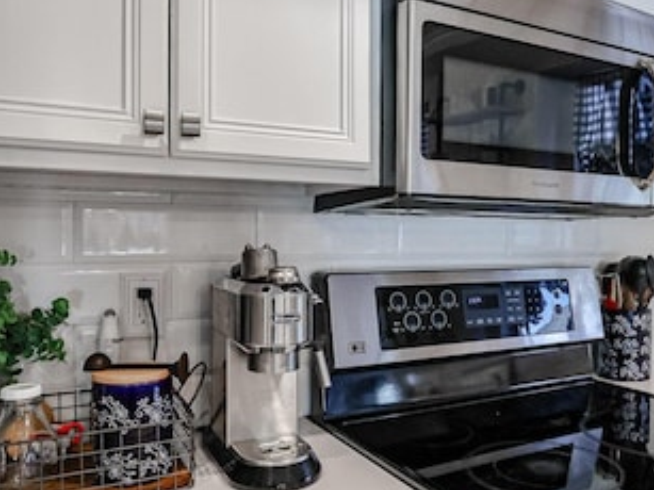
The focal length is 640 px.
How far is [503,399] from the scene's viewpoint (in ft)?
4.79

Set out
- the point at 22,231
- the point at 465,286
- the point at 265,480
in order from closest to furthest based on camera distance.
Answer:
1. the point at 265,480
2. the point at 22,231
3. the point at 465,286

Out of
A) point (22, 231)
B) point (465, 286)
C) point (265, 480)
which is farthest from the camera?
point (465, 286)

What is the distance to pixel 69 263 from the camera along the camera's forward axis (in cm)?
121

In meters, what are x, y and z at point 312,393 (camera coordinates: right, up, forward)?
(-0.03, -0.32, 1.37)

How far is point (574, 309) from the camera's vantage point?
62.7 inches

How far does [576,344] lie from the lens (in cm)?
159

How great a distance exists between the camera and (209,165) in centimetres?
101

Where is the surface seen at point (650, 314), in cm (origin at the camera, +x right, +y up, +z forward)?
(92, -20, 171)

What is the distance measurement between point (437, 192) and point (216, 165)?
0.37m

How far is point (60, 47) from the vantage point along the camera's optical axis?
0.92m

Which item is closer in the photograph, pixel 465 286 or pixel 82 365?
pixel 82 365

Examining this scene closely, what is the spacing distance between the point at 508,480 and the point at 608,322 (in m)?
0.84

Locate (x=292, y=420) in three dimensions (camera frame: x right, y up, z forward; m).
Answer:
(-0.05, -0.30, 1.08)

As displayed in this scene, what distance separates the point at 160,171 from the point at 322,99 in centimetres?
29

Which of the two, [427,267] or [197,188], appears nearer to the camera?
[197,188]

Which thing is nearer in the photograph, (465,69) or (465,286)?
(465,69)

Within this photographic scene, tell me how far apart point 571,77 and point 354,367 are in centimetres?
73

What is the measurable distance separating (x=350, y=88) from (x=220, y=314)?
46 centimetres

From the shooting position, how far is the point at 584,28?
4.06 feet

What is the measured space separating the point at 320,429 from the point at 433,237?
529mm

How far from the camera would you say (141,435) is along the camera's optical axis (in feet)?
3.37

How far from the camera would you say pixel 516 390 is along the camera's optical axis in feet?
4.90
